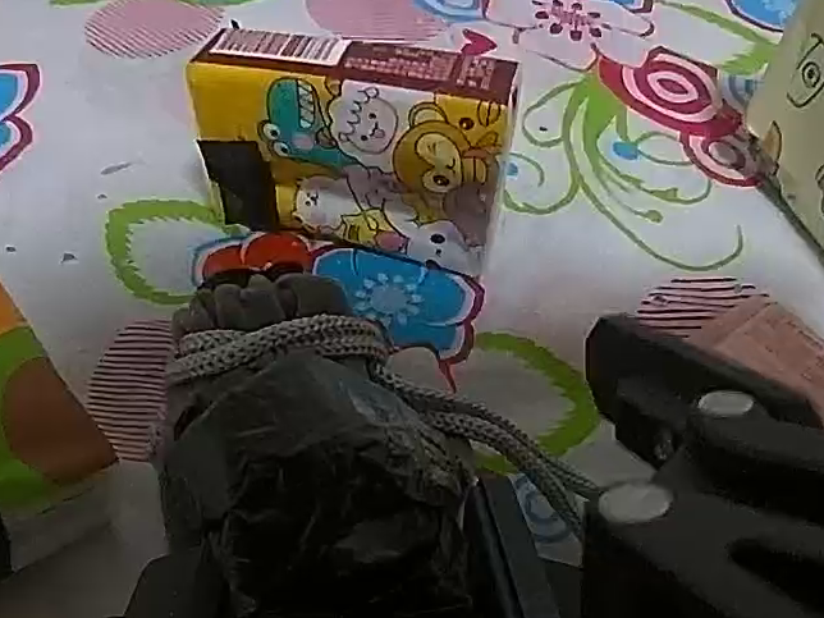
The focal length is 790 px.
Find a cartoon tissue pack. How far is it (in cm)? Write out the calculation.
Position in the image: (328, 138)
Endpoints: (194, 114), (503, 168)
Span in pixels = sqrt((503 - 194)^2 + (168 - 114)^2) = 314 px
Physical span ≈ 7.2 cm
Distance from the camera = focal length * physical span / span in pixels = 790 * 7.2 / 314 = 18.1 cm
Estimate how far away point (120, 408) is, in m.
0.165
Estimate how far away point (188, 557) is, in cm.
8.5
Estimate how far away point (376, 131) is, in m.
0.168
